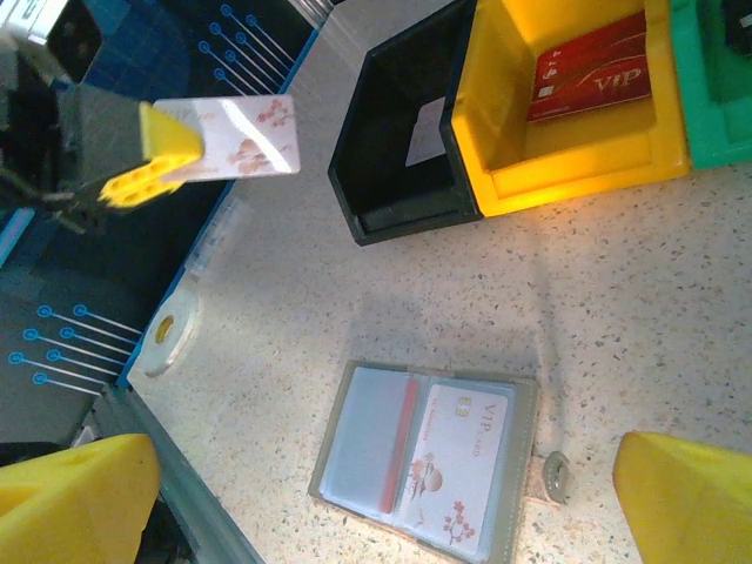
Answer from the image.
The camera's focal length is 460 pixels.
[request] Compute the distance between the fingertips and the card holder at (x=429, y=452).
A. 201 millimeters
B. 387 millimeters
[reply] A
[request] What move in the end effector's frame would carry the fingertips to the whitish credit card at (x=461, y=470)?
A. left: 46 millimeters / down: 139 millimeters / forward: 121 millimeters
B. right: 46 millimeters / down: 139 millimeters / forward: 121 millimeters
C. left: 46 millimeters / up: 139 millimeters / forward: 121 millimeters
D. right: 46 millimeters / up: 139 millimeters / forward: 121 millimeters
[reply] B
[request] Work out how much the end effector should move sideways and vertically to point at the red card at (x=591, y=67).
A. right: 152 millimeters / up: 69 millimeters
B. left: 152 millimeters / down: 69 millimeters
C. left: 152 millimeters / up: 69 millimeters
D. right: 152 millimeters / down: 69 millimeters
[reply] A
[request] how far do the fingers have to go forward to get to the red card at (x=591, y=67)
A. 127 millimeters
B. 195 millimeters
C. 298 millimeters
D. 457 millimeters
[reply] C
